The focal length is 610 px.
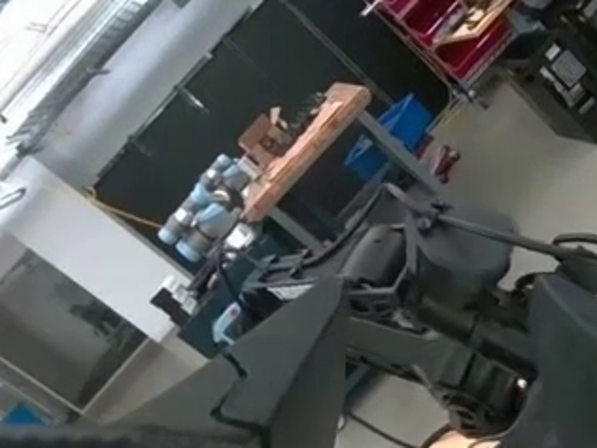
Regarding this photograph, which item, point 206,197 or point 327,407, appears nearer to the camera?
point 327,407

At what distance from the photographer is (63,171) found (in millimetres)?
4766

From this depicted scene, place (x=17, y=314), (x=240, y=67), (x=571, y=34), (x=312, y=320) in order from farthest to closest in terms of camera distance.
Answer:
(x=17, y=314), (x=240, y=67), (x=571, y=34), (x=312, y=320)

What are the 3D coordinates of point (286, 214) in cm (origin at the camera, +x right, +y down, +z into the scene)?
(-4.5, -4.4, 274.3)

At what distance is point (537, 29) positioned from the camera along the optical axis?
9.235ft

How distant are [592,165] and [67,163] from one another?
372.4 centimetres

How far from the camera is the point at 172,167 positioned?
448.4 cm

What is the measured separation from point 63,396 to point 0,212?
4.625ft

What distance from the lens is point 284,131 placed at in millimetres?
3081

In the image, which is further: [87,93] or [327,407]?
[87,93]

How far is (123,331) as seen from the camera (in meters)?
4.790

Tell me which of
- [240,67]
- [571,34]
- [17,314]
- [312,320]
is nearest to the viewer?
[312,320]

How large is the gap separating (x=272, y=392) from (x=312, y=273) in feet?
1.691

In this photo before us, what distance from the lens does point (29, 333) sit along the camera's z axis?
4.698 metres

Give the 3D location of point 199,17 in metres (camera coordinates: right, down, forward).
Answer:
(-0.709, -1.505, 4.503)

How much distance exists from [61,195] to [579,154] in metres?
3.693

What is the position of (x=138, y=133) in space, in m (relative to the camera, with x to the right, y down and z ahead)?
(-1.112, -0.648, 4.476)

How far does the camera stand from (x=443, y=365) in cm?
56.6

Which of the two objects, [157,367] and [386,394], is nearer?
[386,394]

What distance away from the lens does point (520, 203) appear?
287.1 centimetres

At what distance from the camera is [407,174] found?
310.8cm

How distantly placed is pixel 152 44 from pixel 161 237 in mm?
2381

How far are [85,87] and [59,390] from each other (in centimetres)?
219.0
